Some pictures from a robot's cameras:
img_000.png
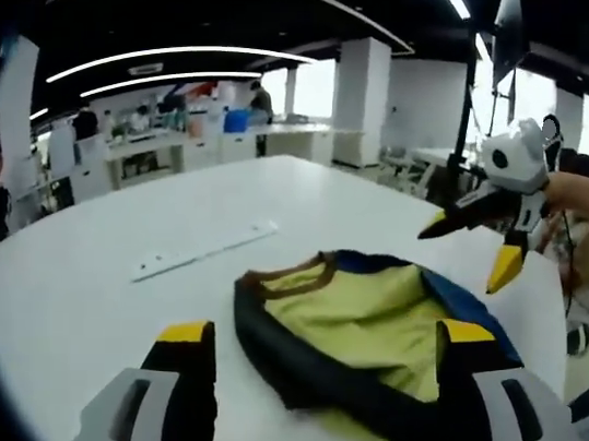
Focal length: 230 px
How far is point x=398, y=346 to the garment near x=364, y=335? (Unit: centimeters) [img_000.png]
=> 4.1 centimeters.
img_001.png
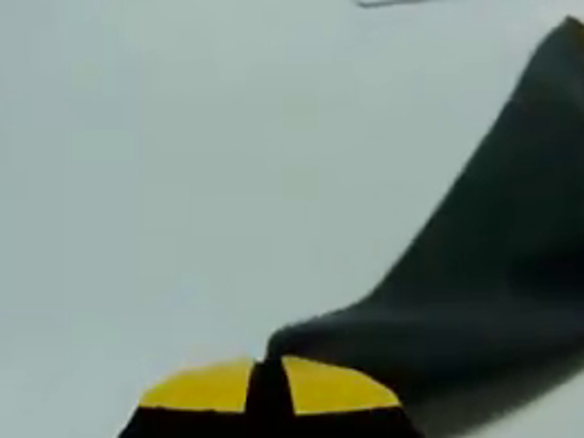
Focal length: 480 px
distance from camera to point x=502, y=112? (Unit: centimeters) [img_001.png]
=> 27.0 centimeters.
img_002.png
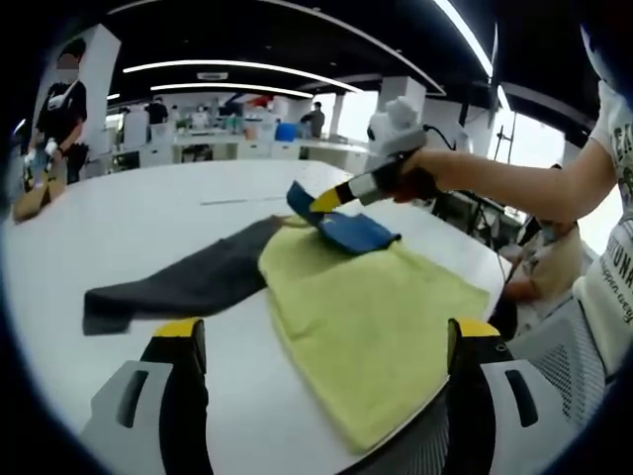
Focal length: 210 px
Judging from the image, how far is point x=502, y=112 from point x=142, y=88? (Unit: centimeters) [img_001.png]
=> 25.8 centimeters.
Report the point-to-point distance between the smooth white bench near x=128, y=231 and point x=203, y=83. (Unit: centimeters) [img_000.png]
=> 598.3 centimeters.
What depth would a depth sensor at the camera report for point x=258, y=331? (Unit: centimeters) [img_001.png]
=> 19.6 centimeters.
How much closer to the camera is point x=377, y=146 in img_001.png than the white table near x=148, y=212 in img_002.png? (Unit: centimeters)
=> 12.6 centimeters.
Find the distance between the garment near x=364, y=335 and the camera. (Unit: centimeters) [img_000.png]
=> 22.6 centimeters.
